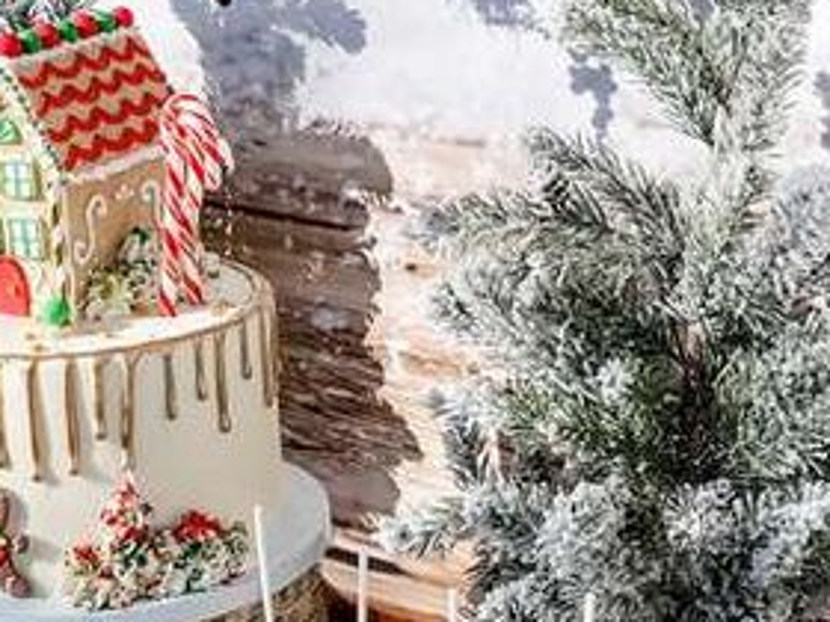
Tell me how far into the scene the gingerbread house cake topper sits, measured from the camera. Its depth is about 1.63 meters.
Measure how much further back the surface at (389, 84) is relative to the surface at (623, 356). The surface at (389, 84) sits 0.37 meters further back.
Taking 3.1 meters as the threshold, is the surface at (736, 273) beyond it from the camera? No
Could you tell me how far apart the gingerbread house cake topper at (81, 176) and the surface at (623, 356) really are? Around 0.27 meters.
